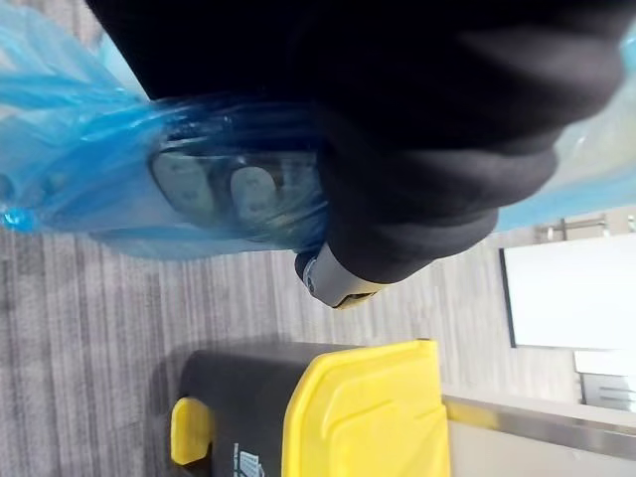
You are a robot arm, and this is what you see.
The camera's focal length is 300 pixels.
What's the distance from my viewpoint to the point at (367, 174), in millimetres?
71
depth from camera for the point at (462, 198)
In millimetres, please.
67
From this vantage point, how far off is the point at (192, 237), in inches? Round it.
5
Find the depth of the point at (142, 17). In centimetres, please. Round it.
8
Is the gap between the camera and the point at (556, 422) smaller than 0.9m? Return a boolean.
True
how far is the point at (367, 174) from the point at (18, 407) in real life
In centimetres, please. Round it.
65
